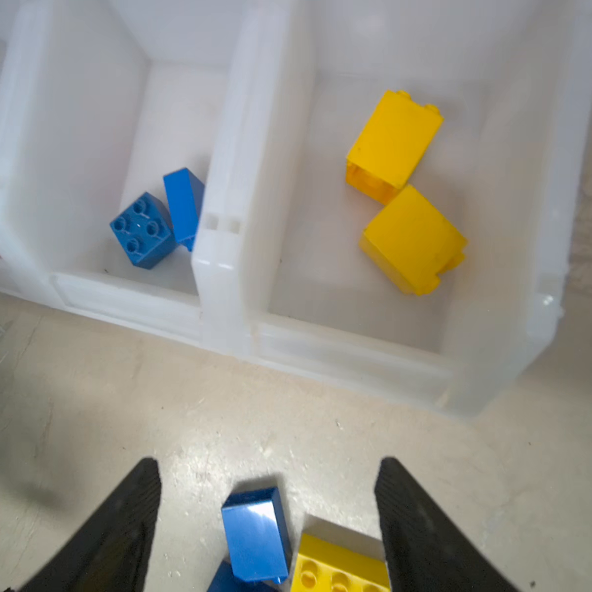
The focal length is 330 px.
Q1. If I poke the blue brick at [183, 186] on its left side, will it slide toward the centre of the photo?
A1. Yes

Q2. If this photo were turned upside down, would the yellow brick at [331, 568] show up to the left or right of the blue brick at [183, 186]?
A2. Left

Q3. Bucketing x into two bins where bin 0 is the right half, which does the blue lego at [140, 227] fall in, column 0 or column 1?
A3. Column 1

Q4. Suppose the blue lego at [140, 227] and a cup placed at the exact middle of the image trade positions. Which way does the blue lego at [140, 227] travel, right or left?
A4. Right

